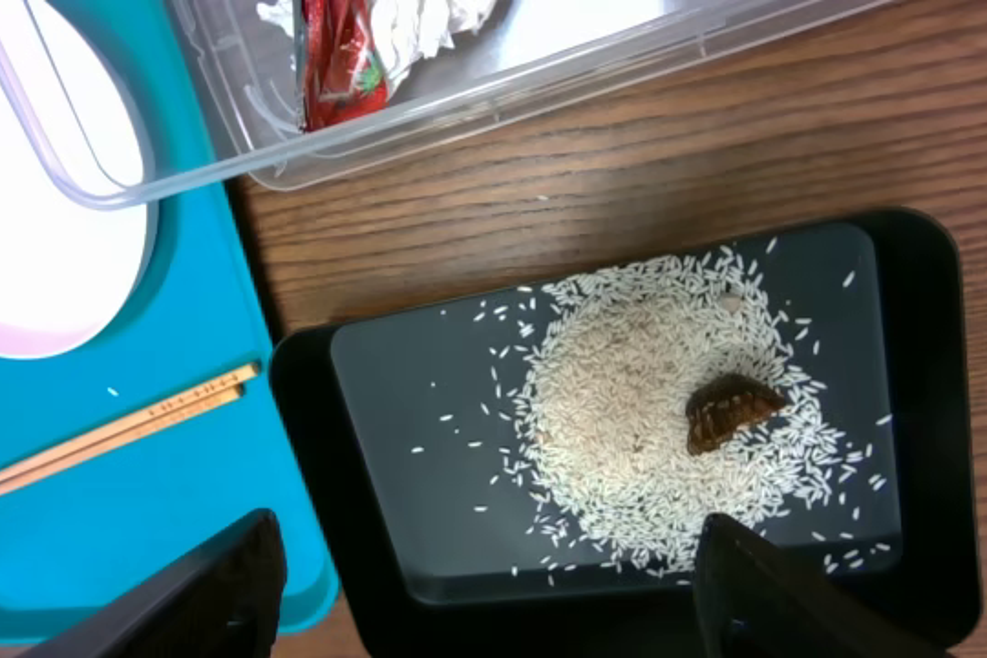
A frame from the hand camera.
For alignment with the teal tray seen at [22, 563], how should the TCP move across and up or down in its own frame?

12.2 inches to the left, then 9.2 inches down

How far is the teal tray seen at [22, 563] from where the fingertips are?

Around 17.4 inches

